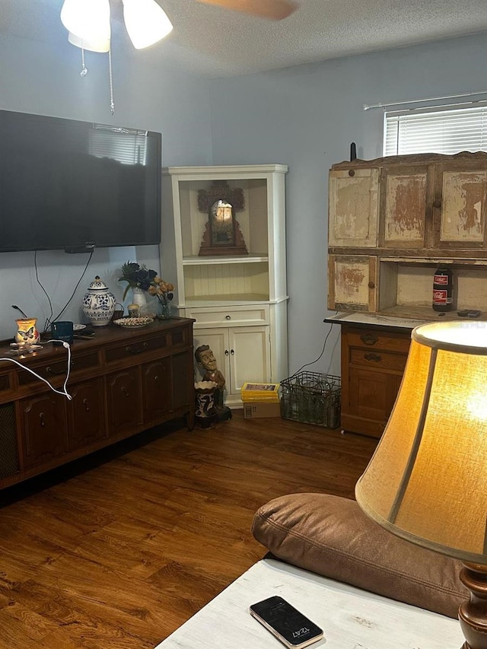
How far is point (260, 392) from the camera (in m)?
4.422
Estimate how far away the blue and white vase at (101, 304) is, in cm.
386.9
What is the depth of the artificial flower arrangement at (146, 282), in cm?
416.8
